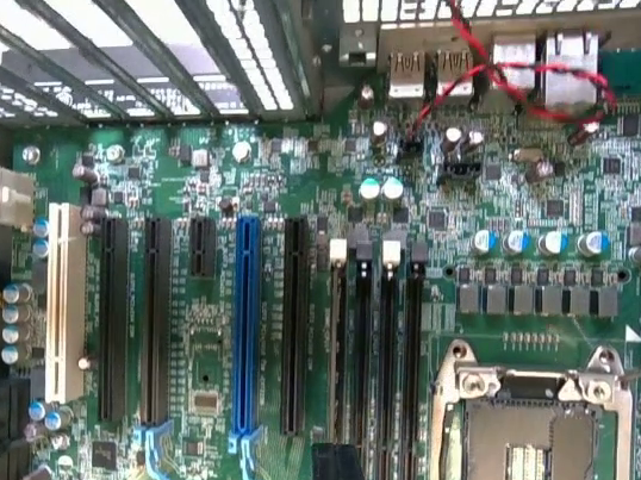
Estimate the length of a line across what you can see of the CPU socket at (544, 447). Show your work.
Actual size: about 7.7 cm
Edges: (430, 442), (630, 451)
Size in the image = sqrt((630 - 430)^2 + (451 - 442)^2) = 200 px
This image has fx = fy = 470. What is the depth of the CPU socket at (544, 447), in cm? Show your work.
Depth = focal length * actual size / size in the image = 470 * 7.7 / 200 = 18.1 cm
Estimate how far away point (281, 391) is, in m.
0.198
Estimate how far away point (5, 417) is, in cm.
20.3
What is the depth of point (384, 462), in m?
0.195
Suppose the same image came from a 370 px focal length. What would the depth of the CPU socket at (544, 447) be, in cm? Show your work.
Depth = focal length * actual size / size in the image = 370 * 7.7 / 200 = 14.2 cm
